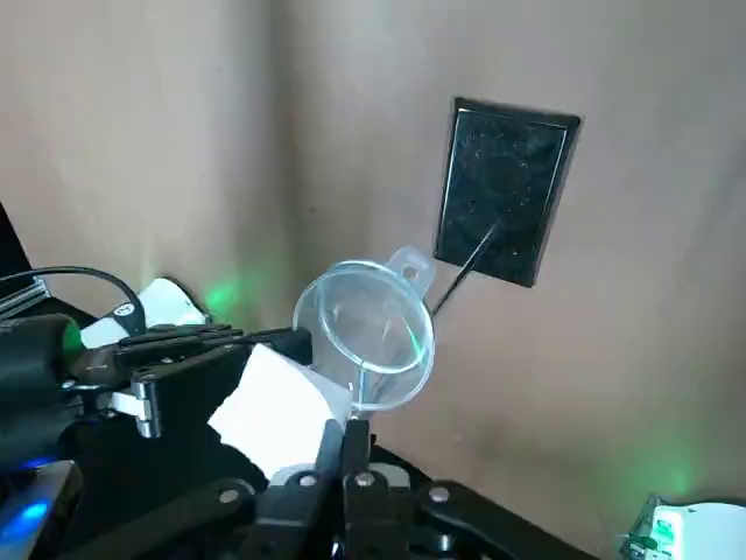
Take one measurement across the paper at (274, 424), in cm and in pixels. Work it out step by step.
Physical size ≈ 4.0 cm
Opposite edges: (252, 461), (309, 369)
Apparent size = √((309 - 252)² + (461 - 369)²) = 108 px
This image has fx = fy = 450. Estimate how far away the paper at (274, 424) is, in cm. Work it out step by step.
Distance from the camera = focal length × physical size / apparent size = 450 × 4.0 / 108 = 16.7 cm
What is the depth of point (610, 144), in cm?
45.6
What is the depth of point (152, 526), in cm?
9.1
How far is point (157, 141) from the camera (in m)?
0.784
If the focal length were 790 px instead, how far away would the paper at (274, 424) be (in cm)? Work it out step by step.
Distance from the camera = focal length × physical size / apparent size = 790 × 4.0 / 108 = 29.3 cm
